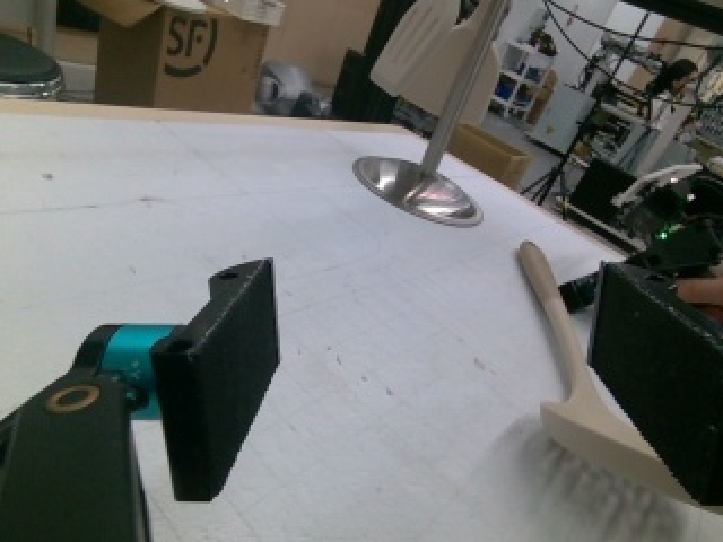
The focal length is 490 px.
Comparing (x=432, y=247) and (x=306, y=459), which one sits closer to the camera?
(x=306, y=459)

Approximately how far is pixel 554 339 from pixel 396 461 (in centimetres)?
19.2

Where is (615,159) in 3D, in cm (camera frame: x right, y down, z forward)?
(178.6, -78.6, 333.7)

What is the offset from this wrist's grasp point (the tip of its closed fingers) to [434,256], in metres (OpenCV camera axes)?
(0.045, -0.019, 0.289)

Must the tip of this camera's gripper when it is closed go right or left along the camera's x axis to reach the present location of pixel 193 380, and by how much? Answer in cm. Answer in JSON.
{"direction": "left", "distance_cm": 4.0}

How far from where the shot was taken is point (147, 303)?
24.3 cm

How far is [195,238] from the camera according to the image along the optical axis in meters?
0.304

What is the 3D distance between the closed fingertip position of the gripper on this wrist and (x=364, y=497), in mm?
115

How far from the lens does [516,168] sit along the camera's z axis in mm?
2283

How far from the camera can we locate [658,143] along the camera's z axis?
3089mm

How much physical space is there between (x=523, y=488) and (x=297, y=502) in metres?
0.108

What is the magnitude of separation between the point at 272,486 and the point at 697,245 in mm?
357

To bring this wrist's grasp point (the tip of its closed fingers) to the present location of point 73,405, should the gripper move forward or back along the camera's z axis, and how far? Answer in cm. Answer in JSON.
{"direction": "back", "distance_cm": 4.8}

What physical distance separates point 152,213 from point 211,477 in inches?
10.51

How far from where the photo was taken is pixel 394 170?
53.1cm

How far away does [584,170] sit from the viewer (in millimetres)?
3171

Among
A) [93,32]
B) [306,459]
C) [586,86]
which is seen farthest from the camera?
[586,86]

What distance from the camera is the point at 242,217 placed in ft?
1.133

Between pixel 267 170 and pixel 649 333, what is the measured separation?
384mm

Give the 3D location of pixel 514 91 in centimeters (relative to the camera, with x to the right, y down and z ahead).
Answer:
(143.1, -168.3, 451.1)

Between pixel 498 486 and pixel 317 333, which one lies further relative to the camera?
pixel 317 333

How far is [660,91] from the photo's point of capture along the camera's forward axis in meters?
3.239

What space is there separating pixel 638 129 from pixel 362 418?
3773 mm

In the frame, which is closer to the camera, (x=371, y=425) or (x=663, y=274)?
(x=371, y=425)

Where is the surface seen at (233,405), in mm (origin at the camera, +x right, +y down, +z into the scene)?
(-21, 23, 84)

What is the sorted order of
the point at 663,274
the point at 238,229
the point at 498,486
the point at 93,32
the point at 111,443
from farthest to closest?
1. the point at 93,32
2. the point at 663,274
3. the point at 238,229
4. the point at 498,486
5. the point at 111,443

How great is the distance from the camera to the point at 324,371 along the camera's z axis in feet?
0.802
